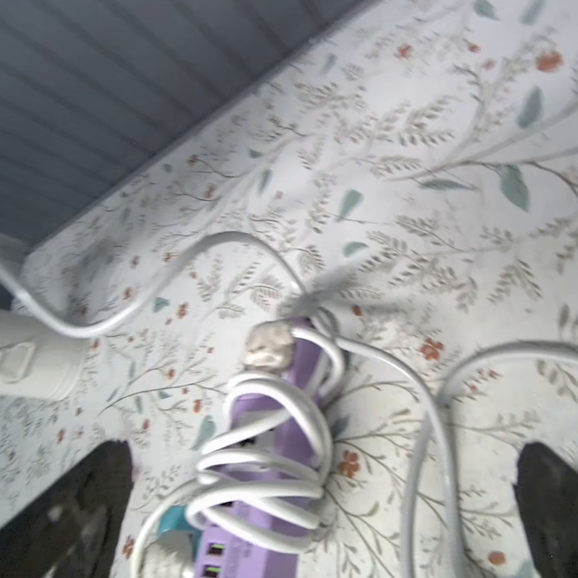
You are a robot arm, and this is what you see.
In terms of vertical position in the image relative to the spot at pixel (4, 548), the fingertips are further up.
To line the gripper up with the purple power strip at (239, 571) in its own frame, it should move 47 millimetres left and 151 millimetres down.
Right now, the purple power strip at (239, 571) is 166 millimetres from the gripper tips.
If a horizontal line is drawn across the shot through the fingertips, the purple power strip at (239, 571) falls below it.
